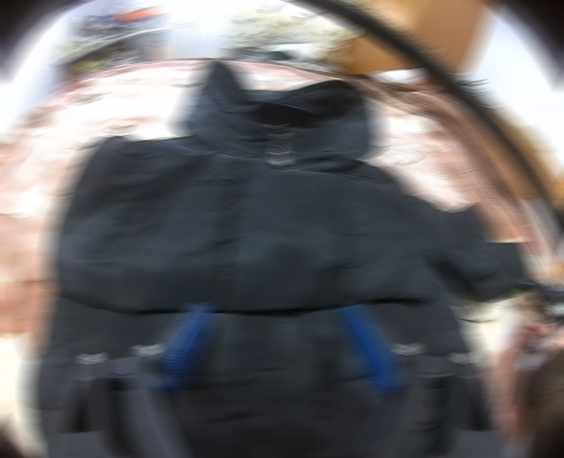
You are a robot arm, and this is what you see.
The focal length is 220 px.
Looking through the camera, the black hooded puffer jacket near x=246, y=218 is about 16.6cm away.
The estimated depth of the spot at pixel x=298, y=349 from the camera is 14.1cm.
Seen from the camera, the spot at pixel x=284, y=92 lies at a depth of 29.0cm.
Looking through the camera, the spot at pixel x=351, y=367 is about 13.7cm away.
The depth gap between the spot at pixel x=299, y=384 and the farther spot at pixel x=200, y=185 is 3.7cm.
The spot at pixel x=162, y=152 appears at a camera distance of 15.6cm.
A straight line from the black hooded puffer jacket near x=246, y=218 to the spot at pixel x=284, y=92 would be 26.3cm long.
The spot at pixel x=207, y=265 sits 14.7cm from the camera.
